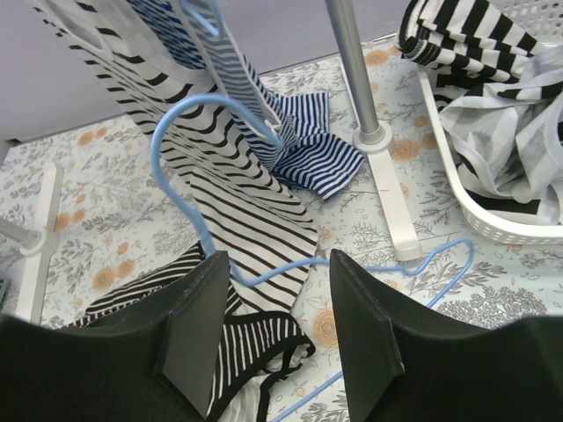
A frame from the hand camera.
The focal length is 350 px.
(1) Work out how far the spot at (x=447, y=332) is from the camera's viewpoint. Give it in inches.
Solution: 2.5
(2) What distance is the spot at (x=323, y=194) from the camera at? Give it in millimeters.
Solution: 458
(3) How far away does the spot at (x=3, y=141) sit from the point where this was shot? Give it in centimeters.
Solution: 84.0
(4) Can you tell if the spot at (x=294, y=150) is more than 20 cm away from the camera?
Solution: Yes
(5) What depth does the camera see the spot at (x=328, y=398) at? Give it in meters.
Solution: 0.372
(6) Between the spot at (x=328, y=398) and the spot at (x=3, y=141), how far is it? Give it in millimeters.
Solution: 950
